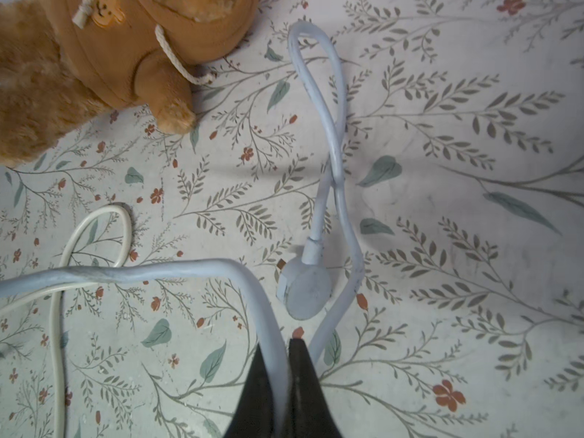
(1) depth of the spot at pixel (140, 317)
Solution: 226 millimetres.
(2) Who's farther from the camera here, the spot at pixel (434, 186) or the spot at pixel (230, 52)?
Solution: The spot at pixel (230, 52).
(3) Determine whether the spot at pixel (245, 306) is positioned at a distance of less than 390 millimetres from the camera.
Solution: Yes.
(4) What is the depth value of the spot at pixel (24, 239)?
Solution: 312 millimetres.
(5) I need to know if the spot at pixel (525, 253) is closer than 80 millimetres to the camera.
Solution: No.
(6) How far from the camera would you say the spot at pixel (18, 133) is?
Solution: 217 millimetres.
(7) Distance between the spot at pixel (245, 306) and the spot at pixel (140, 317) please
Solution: 112 millimetres.
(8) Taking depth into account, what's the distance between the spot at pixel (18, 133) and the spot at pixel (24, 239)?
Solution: 171 millimetres.
